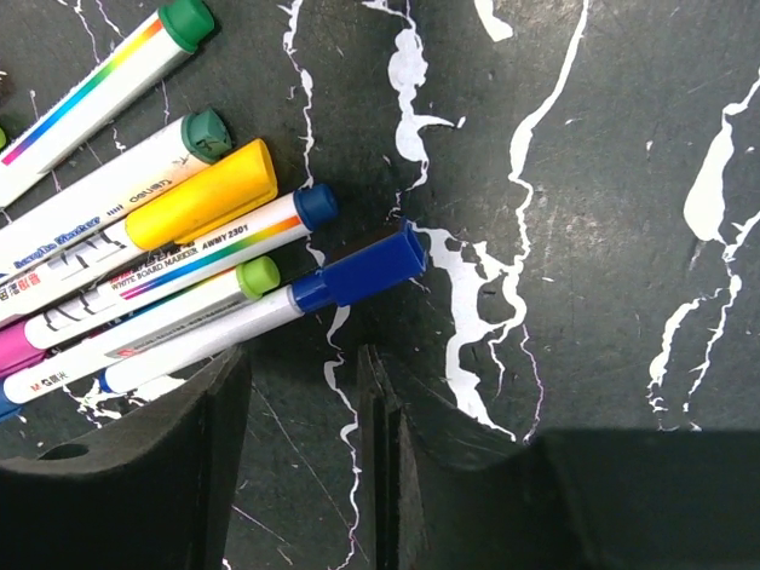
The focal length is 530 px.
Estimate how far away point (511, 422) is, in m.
0.155
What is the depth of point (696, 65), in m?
0.108
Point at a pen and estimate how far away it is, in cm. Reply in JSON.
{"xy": [161, 42], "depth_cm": 11.2}
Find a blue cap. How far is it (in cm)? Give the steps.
Position in the image: (381, 265)
Endpoints: (302, 309), (420, 243)
Span in the image = √((420 − 302)² + (309 − 243)²) = 135 px
Real span ≈ 3.5 cm
Depth = focal length × real span ÷ span in the image = 530 × 3.5 ÷ 135 = 13.7 cm
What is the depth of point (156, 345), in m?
0.152
